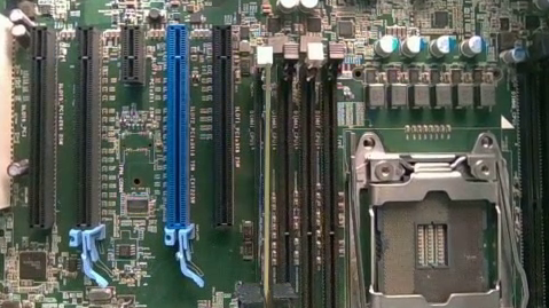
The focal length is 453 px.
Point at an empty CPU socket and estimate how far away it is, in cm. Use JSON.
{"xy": [434, 239], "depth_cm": 20.7}
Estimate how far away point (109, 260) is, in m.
0.205
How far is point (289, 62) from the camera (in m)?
0.194
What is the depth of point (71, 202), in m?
0.206
